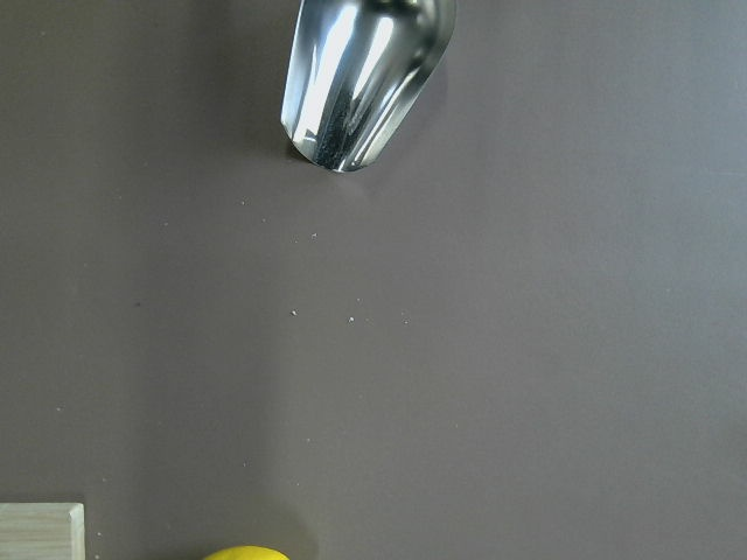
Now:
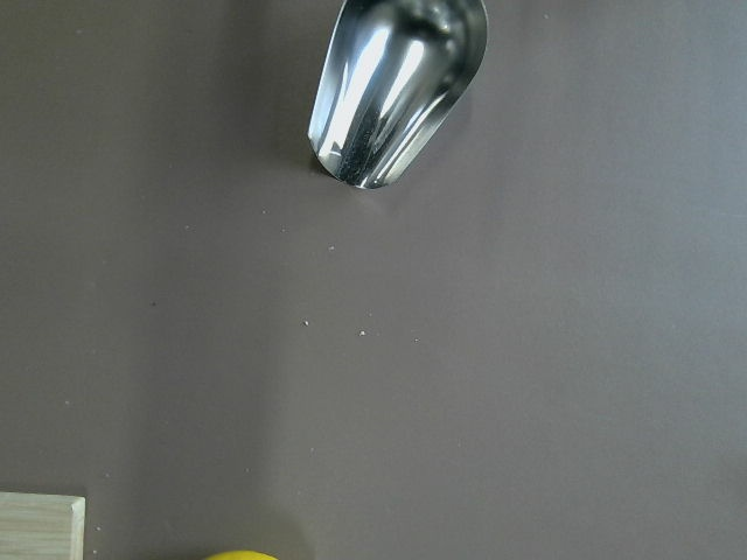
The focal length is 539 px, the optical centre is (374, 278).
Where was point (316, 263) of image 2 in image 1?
[300, 251]
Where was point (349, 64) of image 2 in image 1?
[318, 46]
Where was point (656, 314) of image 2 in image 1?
[649, 279]
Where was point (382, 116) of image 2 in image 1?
[355, 96]
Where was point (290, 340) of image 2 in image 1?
[278, 331]
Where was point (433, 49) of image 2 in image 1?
[403, 24]
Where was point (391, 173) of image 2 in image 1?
[368, 154]
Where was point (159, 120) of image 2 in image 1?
[130, 117]
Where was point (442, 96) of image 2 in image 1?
[415, 71]
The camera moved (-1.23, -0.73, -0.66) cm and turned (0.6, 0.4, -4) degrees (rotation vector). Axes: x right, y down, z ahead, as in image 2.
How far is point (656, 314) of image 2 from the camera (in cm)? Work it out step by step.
Match in image 1: (649, 279)
Lens distortion: small
With the camera's turn undone = (649, 279) rotated by (-0.6, -0.4, 4) degrees = (643, 304)
Parallax in x = 643 − 656 = -13 px
Pixels from centre = 643 − 374 = 269 px
Depth = (focal length × move right − pixels from centre × move ahead) / parallax = (539 × (-1.23) − 269 × (-0.66)) / (-13) = (-662.97 − (-177.54)) / (-13) = -485.43 / (-13) = 37.3 cm
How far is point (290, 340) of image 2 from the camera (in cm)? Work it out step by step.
Match in image 1: (278, 331)
Lens distortion: small
With the camera's turn undone = (278, 331) rotated by (-0.6, -0.4, 4) degrees = (270, 330)
Parallax in x = 270 − 290 = -20 px
Pixels from centre = 270 − 374 = -104 px
Depth = (focal length × move right − pixels from centre × move ahead) / parallax = (539 × (-1.23) − (-104) × (-0.66)) / (-20) = (-662.97 − 68.64) / (-20) = -731.61 / (-20) = 36.6 cm
